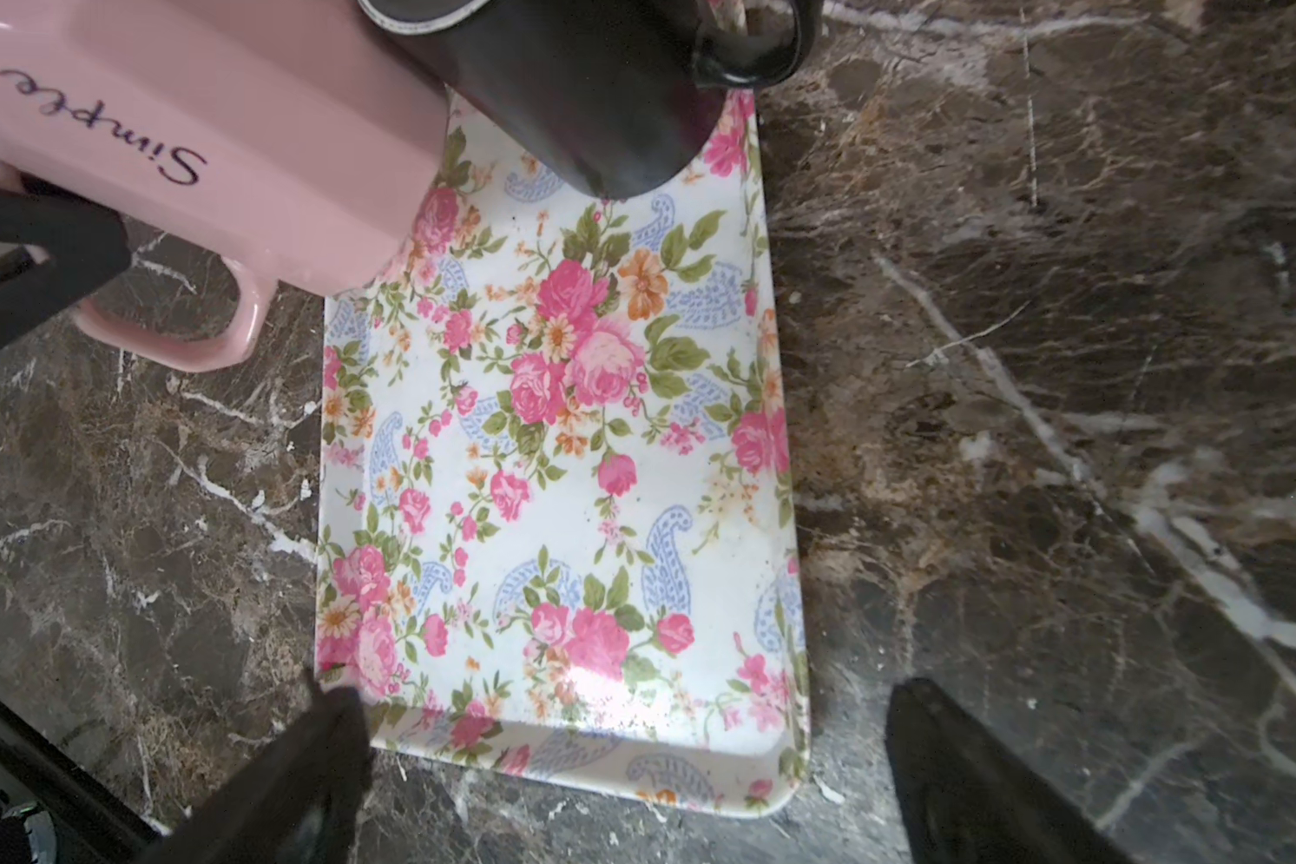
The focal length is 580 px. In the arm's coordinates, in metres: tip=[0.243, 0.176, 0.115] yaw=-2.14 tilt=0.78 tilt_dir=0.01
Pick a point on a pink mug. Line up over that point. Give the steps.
Pink mug: at (161, 135)
Going straight down, the gripper lands at: (777, 605)
Error right in the picture ≈ -0.107 m
Error up in the picture ≈ 0.110 m
Picture right, in the arm's axes = (cos(yaw), sin(yaw)) = (cos(-2.14), sin(-2.14)) = (-0.539, -0.842)
Picture up, in the arm's axes = (-sin(yaw), cos(yaw)) = (0.842, -0.539)
Move = error right × picture right + error up × picture up = -0.107 × (-0.539, -0.842) + 0.110 × (0.842, -0.539) = (0.150, 0.031) m
Target = tip + move = (0.243, 0.176) + (0.150, 0.031) = (0.393, 0.207) m
Distance to move = √(0.150² + 0.031²) = 0.153 m
Lined up before moving (within 0.02 m)? 0.153 ≥ 0.02, so no
